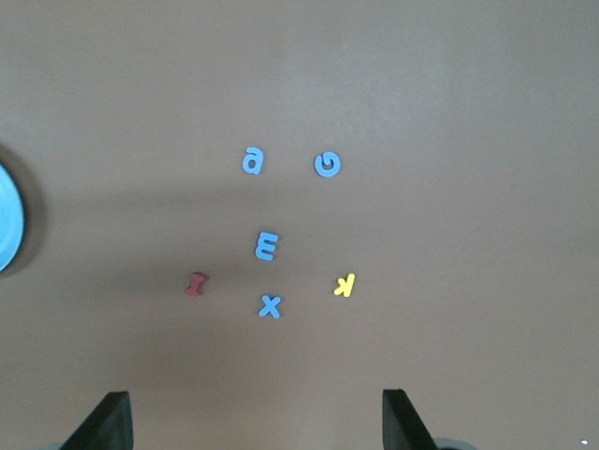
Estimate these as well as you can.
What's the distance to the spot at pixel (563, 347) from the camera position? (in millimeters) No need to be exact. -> Approx. 609 mm
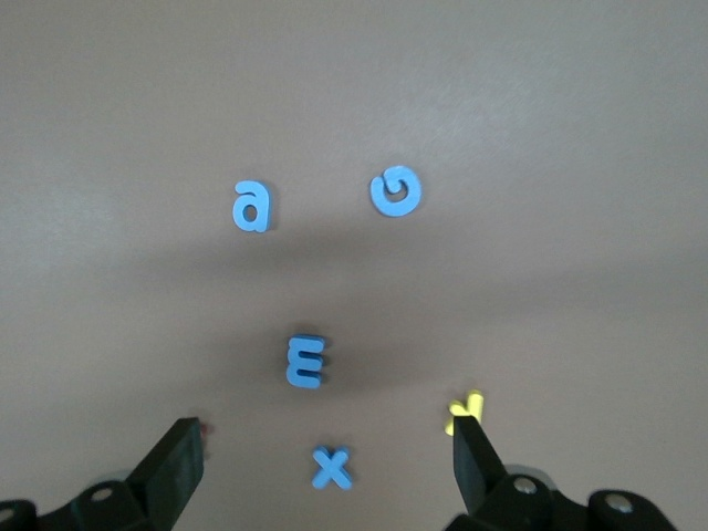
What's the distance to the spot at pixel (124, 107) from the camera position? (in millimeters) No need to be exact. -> Approx. 280 mm
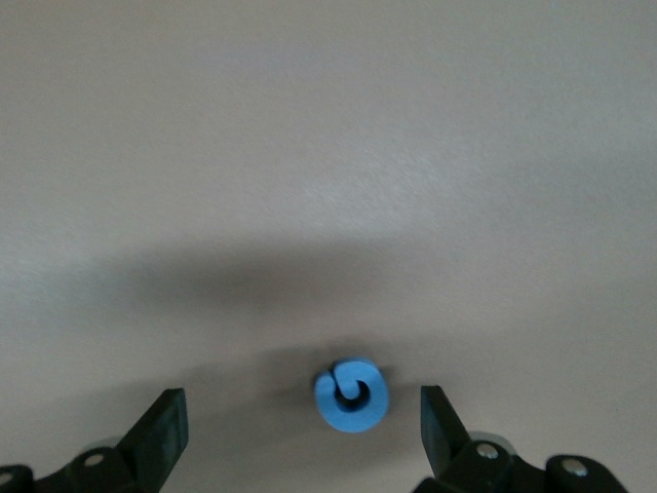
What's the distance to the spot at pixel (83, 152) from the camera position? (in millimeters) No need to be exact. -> Approx. 171 mm
